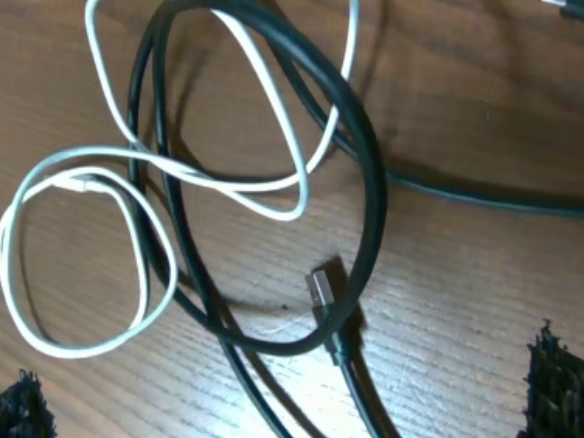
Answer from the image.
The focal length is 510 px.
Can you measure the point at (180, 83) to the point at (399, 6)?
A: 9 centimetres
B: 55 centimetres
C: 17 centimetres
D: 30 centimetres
A
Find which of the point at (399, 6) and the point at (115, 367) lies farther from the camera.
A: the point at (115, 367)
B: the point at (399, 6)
A
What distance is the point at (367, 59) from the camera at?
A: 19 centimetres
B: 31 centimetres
A
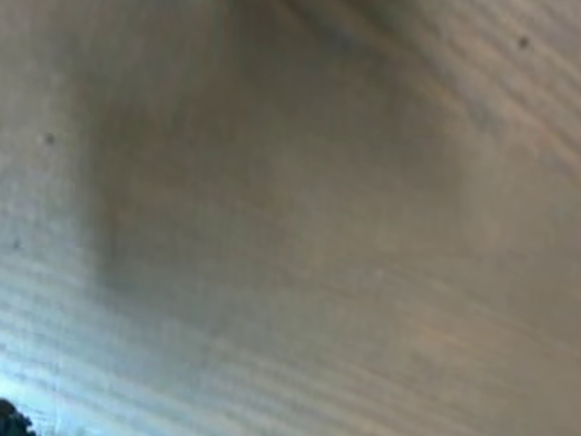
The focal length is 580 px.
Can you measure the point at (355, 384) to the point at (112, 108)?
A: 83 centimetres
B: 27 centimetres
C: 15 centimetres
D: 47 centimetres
C
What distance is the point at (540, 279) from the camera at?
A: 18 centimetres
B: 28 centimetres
B
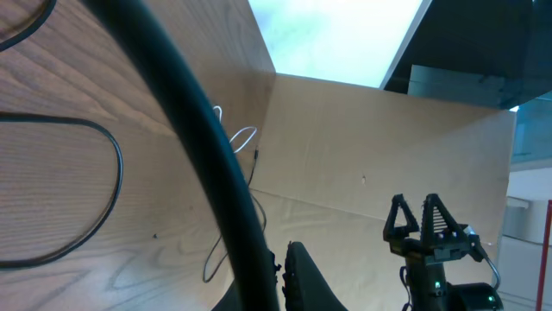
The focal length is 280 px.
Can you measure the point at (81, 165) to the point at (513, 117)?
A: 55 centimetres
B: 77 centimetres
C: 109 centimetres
C
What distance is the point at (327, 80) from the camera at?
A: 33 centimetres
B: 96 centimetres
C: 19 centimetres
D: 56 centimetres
B
